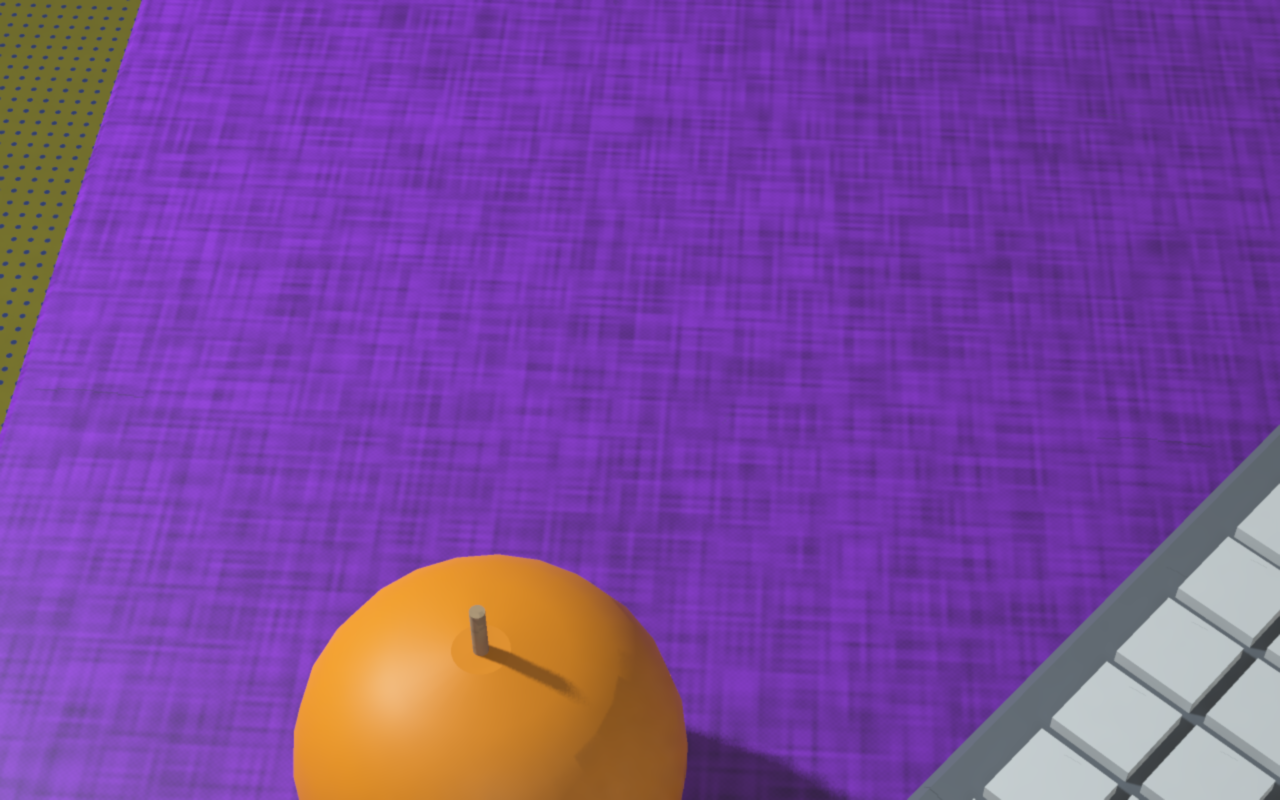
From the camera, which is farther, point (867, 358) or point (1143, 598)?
point (867, 358)

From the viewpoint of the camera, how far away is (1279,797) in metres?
0.373

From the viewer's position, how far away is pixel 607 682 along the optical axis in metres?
0.341

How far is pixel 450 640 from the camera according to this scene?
340 millimetres

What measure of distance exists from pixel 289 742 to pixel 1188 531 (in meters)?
0.171

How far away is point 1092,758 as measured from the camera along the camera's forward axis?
14.89 inches

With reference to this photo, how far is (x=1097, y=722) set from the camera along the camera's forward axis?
379 mm

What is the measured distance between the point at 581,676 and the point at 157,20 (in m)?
0.255

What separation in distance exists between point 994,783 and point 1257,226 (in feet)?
0.553

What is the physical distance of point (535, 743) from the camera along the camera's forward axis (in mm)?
332

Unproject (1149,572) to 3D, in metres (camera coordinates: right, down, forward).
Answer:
(0.094, 0.032, 0.404)

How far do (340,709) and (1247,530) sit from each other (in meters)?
0.174

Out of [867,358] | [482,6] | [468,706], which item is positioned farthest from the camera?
[482,6]

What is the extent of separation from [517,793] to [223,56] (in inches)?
9.80

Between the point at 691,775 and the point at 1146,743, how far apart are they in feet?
0.262

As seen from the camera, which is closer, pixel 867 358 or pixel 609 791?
pixel 609 791

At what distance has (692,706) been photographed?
15.81 inches

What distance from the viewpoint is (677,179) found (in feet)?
1.613

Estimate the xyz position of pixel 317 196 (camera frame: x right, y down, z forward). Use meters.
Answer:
(-0.072, -0.045, 0.488)

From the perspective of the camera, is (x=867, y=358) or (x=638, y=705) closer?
(x=638, y=705)

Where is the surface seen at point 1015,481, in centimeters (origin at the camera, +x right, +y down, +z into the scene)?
(7.5, 1.6, 43.5)

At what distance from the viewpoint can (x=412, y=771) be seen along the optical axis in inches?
13.04

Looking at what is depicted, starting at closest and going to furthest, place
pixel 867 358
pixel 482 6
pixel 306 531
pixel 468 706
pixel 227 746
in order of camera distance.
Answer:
pixel 468 706 → pixel 227 746 → pixel 306 531 → pixel 867 358 → pixel 482 6
